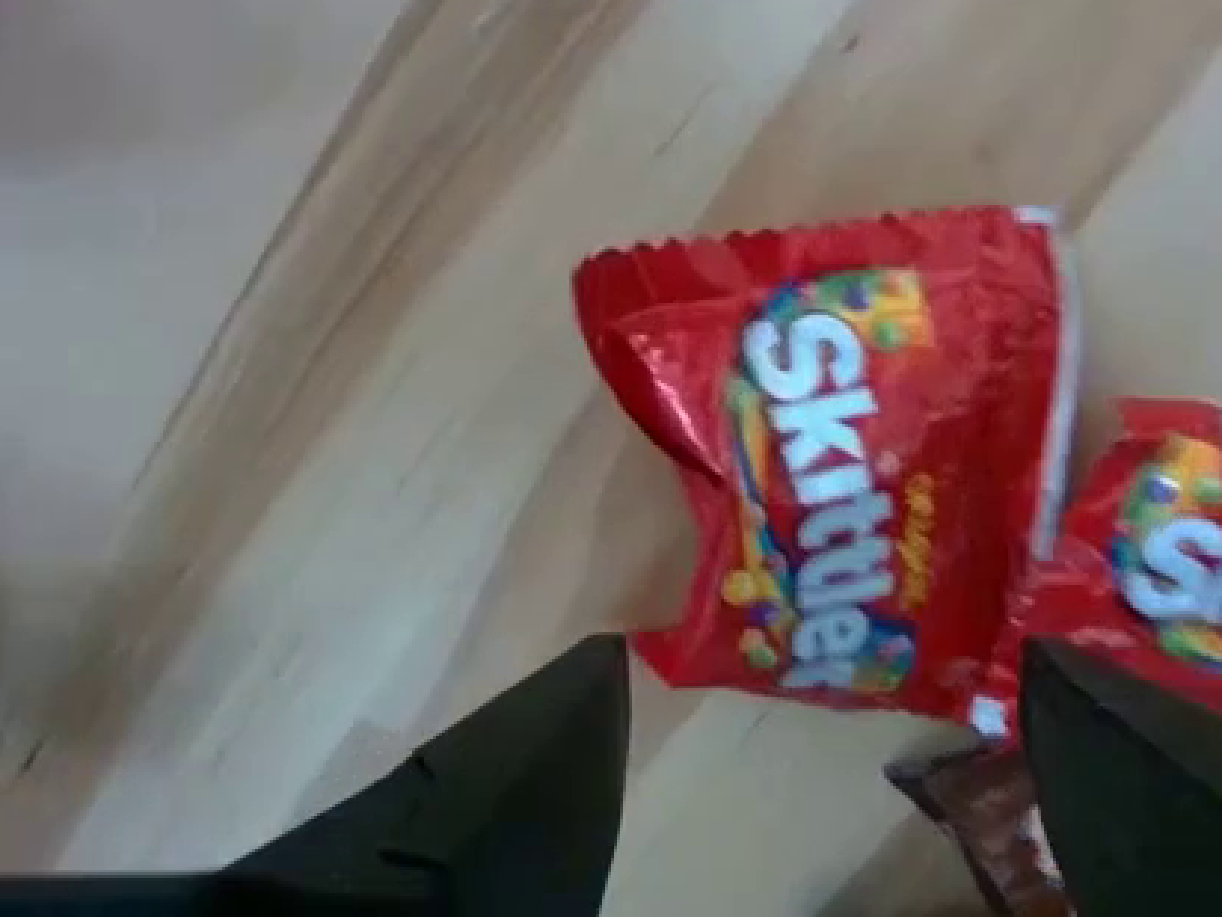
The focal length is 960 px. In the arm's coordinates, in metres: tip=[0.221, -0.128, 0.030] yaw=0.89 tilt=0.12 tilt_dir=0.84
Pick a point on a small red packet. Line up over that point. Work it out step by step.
Small red packet: pixel (834, 357)
Where the gripper would land: (801, 607)
Error right in the picture ≈ 0.004 m
Error up in the picture ≈ 0.032 m
Picture right, in the arm's axes = (cos(yaw), sin(yaw)) = (cos(0.89), sin(0.89)) = (0.629, 0.777)
Picture up, in the arm's axes = (-sin(yaw), cos(yaw)) = (-0.777, 0.629)
Move = error right * picture right + error up * picture up = 0.004 * (0.629, 0.777) + 0.032 * (-0.777, 0.629) = (-0.022, 0.023) m
Goal = tip + move = (0.221, -0.128) + (-0.022, 0.023) = (0.199, -0.105) m
Distance to move = sqrt((-0.022)^2 + 0.023^2) = 0.032 m
Lined up to begin with (within 0.02 m)? 0.032 >= 0.02, so no
